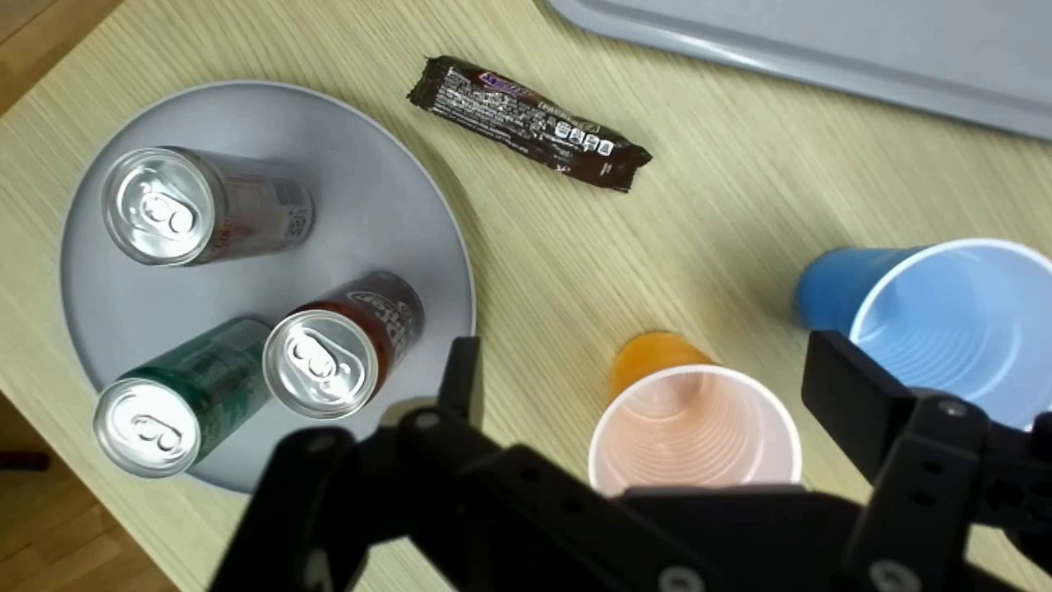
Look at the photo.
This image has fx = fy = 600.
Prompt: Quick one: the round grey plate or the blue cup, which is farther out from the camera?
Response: The round grey plate

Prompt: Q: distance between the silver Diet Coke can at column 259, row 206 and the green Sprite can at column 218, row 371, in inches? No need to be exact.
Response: ~3 in

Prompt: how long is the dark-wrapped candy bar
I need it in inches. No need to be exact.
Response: ~5 in

